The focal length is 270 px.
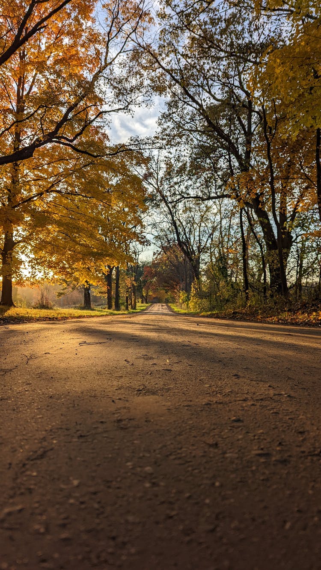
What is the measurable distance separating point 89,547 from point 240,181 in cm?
1031

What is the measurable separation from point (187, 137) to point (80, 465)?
48.0 ft

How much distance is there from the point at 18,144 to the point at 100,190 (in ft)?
9.76

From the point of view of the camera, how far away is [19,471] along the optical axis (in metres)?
0.90

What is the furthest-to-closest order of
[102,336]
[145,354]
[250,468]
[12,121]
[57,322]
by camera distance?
[12,121] → [57,322] → [102,336] → [145,354] → [250,468]

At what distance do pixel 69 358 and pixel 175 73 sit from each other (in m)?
13.1

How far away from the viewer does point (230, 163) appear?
40.2 ft

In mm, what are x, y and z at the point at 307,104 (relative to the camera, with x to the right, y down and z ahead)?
(3117, -3832, 5648)

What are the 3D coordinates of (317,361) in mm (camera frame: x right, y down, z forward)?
(1516, 744, 2566)

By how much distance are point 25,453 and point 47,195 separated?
10756 millimetres

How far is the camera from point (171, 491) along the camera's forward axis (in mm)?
789

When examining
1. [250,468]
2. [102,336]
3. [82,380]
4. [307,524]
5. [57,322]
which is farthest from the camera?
[57,322]

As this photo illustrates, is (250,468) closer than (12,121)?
Yes

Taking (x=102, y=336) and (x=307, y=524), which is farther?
(x=102, y=336)

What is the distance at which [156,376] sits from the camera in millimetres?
1986

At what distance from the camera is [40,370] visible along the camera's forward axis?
2.14 meters

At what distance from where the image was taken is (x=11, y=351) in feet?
10.0

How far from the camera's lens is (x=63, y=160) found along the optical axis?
962 cm

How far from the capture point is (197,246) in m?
25.9

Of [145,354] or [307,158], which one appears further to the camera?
[307,158]

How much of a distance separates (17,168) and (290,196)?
32.4 feet

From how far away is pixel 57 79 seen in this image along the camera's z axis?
8.03 metres

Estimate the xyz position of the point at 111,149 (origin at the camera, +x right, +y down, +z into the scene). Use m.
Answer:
(-1.82, -5.08, 9.94)
